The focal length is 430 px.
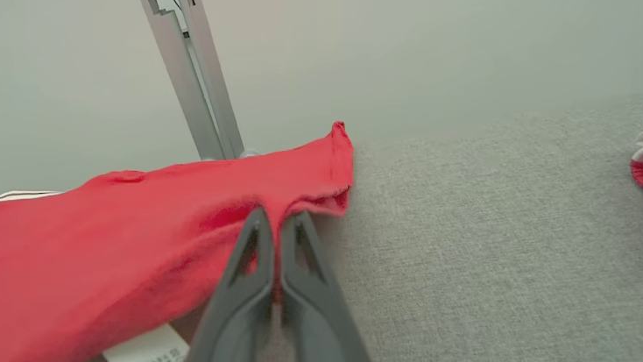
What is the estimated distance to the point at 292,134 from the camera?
0.674 metres

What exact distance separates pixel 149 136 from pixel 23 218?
1.417ft

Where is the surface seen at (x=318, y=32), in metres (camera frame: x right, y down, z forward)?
(-0.005, -0.202, 0.594)

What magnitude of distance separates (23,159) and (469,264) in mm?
727

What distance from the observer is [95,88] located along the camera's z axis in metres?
0.611

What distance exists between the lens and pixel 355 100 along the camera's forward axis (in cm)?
64.9

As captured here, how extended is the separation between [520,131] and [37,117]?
0.665 meters

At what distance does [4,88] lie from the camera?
602mm

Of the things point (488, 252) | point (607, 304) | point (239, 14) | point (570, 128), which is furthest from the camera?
point (239, 14)

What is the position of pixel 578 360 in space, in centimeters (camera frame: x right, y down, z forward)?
(10.1, 7.1, 18.2)

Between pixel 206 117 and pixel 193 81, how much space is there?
0.194 ft

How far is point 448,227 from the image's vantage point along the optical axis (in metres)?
0.259

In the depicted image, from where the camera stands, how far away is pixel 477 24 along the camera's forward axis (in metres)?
0.602

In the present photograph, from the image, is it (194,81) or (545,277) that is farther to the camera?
(194,81)

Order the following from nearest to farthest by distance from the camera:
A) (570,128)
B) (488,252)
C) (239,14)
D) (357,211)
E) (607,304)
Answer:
1. (607,304)
2. (488,252)
3. (357,211)
4. (570,128)
5. (239,14)

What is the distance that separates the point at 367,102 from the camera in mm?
653

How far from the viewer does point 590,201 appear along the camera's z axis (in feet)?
0.861

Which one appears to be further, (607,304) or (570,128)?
(570,128)

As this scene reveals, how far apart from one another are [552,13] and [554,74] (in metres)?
0.085

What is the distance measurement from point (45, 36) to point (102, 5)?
0.339ft

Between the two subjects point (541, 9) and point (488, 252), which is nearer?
point (488, 252)

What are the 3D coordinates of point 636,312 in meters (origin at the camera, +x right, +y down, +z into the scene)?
(0.132, 0.056, 0.197)

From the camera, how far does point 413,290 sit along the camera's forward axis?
220 mm
